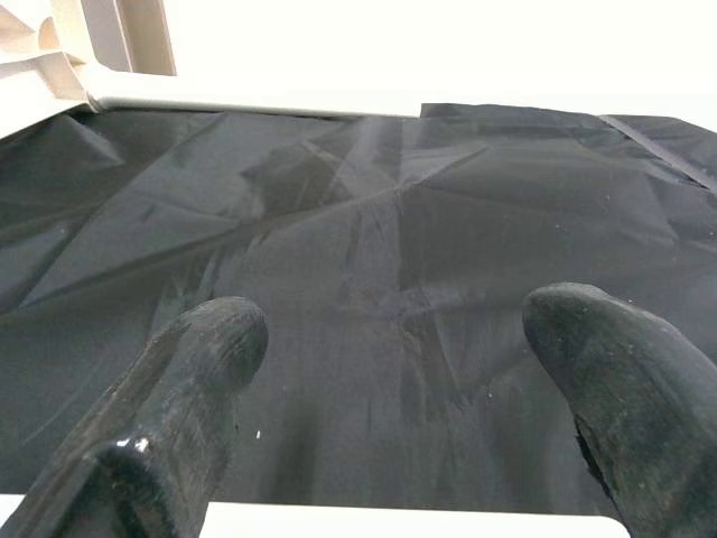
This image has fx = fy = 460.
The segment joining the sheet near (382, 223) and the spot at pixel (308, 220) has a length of 6 cm.
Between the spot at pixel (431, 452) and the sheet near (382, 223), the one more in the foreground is the spot at pixel (431, 452).
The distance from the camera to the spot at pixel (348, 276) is 29 cm.
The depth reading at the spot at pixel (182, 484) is 7 cm.
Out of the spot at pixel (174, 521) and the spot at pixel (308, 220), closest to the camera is the spot at pixel (174, 521).
